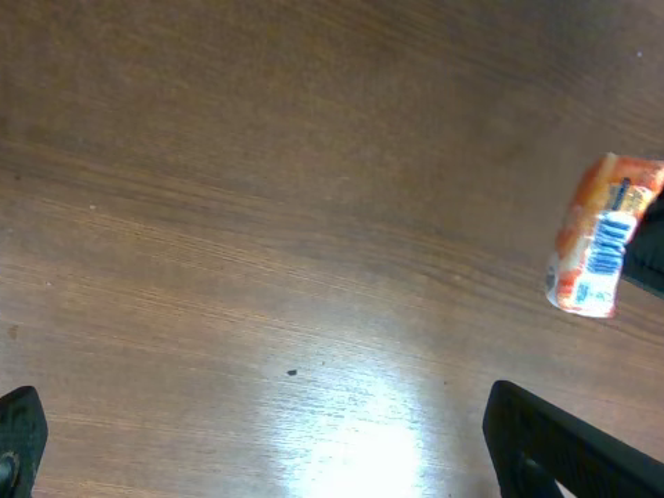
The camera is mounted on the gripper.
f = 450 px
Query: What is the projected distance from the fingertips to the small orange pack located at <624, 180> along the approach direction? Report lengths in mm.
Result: About 122 millimeters
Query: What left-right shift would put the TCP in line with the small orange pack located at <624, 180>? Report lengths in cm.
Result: Right by 16 centimeters
